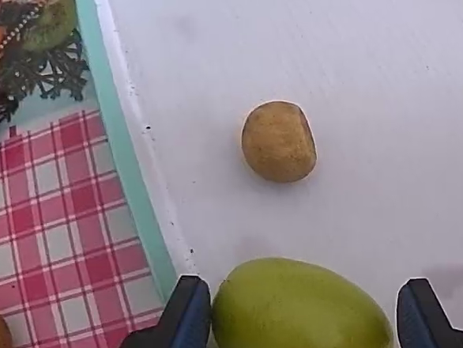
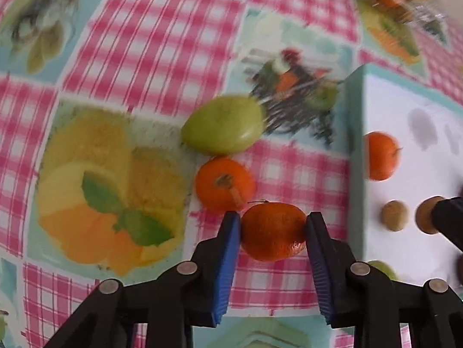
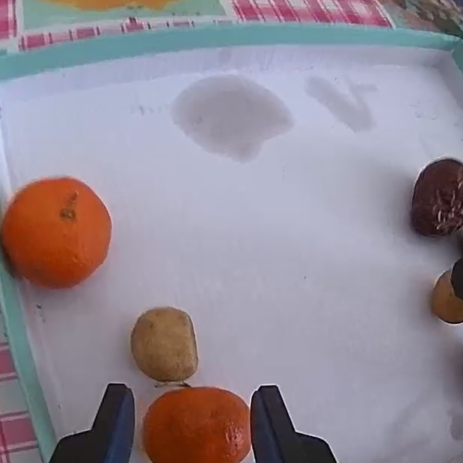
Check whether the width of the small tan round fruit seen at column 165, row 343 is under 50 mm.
yes
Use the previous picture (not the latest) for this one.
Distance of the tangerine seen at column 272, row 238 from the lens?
115 mm
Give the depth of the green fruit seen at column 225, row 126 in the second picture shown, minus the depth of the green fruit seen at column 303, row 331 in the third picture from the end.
50 mm
